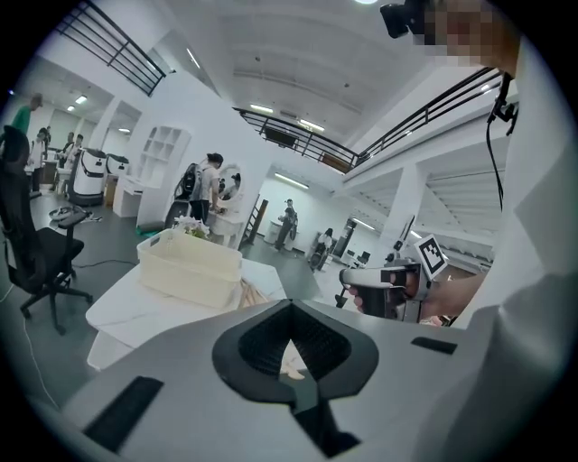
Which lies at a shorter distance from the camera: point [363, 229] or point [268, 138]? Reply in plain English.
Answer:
Point [268, 138] sits closer.
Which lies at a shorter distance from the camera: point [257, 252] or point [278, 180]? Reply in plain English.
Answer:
Point [257, 252] sits closer.
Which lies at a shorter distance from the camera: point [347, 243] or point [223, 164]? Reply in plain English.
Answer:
Point [223, 164] sits closer.
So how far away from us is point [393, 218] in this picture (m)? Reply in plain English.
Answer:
It's roughly 1.40 meters from the lens.
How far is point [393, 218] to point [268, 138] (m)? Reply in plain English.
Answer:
It's about 3.96 meters.
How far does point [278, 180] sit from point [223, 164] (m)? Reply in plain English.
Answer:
About 2.39 meters, straight-line.
